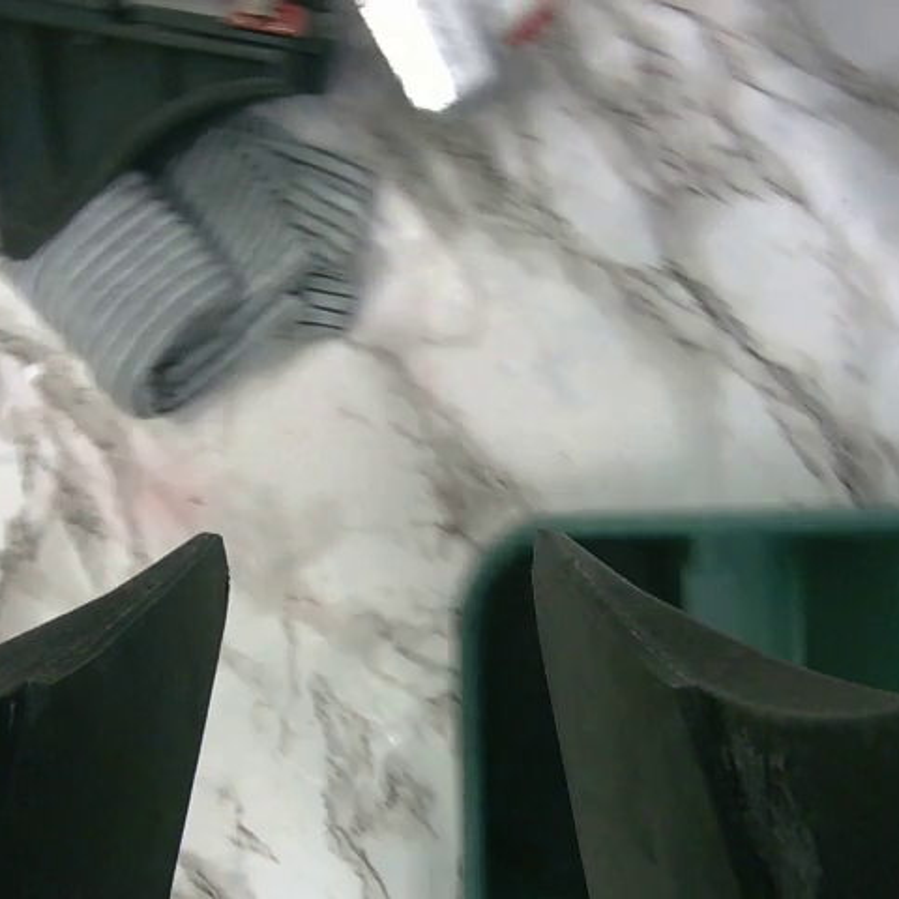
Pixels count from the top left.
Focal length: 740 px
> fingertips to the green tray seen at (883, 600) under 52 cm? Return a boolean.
True
